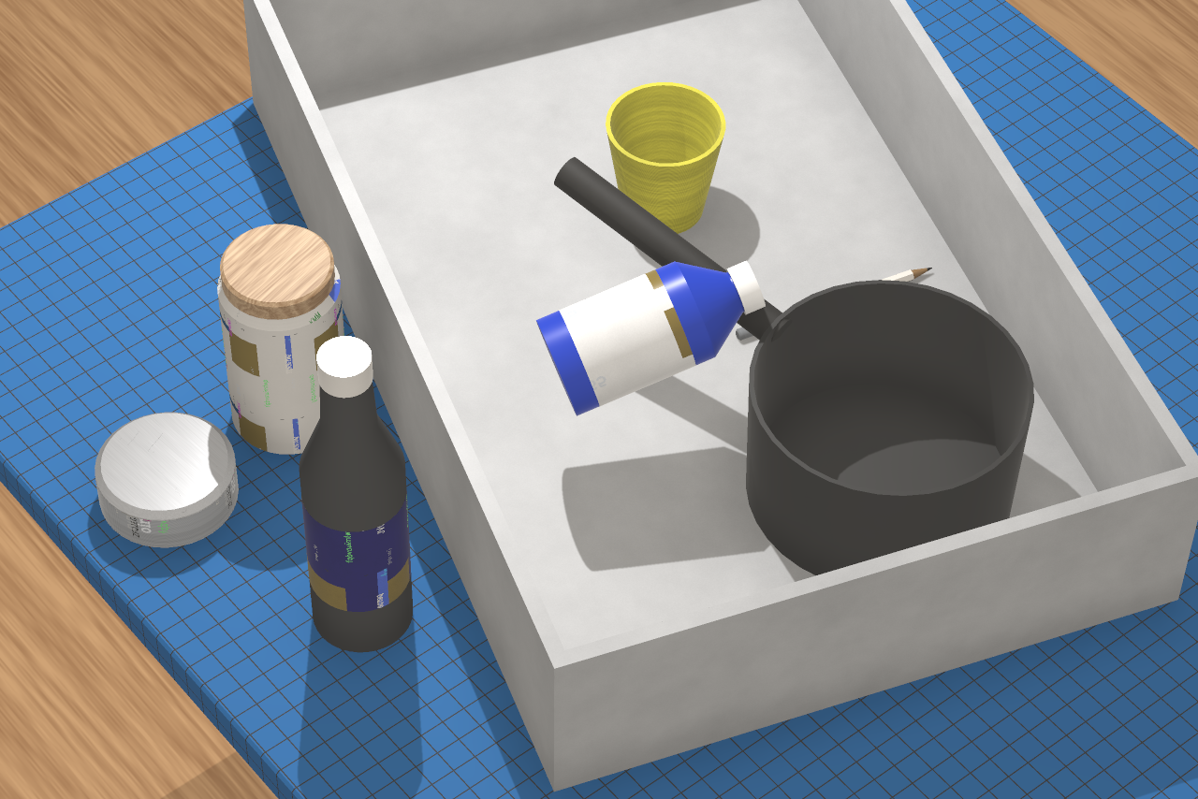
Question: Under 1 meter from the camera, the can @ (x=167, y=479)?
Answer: no

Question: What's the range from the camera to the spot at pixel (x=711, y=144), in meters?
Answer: 2.11 meters

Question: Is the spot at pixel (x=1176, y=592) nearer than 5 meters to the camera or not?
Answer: yes

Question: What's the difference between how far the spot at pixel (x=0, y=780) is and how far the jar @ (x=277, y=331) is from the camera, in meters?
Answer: 0.74 meters

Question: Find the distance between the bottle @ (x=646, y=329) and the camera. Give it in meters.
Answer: 1.91 meters

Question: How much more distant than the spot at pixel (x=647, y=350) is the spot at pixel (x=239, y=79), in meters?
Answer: 1.28 meters

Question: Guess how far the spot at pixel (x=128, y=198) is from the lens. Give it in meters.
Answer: 2.15 meters

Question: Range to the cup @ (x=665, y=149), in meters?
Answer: 2.14 meters

